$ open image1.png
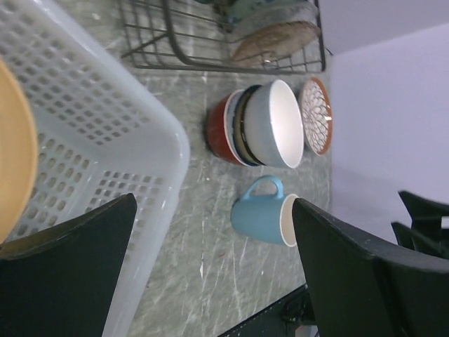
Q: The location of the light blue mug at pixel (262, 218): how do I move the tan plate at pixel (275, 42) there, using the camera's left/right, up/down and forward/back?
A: left: 2.7 centimetres, down: 29.0 centimetres and back: 3.6 centimetres
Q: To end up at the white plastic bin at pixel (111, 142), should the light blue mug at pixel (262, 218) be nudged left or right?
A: left
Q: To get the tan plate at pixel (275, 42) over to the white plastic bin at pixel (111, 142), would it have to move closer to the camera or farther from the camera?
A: closer
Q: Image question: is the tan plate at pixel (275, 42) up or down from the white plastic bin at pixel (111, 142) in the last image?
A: up
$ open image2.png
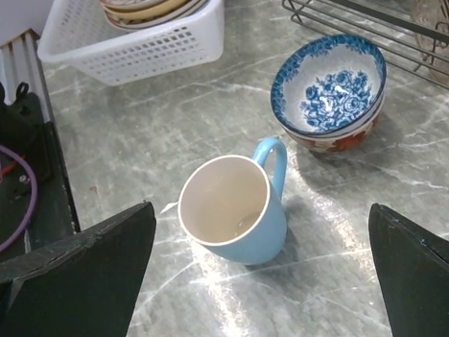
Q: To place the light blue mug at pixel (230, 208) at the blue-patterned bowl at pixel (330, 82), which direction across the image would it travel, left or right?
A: right
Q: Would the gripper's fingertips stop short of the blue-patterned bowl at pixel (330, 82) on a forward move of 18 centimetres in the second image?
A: yes
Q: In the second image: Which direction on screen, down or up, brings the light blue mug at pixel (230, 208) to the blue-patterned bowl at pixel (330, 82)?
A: up
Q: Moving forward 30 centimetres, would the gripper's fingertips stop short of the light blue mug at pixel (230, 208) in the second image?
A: no
